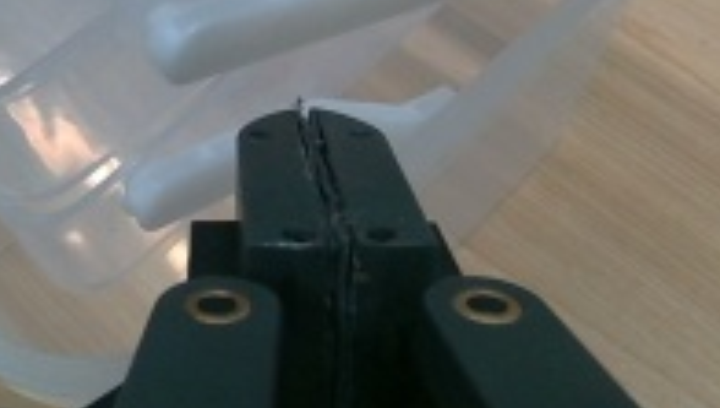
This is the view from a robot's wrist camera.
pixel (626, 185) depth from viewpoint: 252 millimeters
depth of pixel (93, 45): 253 millimeters
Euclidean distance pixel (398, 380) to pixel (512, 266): 156 millimeters
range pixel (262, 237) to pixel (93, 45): 196 millimeters
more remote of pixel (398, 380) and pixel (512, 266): Pixel (512, 266)
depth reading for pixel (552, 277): 237 millimeters
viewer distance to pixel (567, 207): 247 millimeters
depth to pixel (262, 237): 82 millimeters
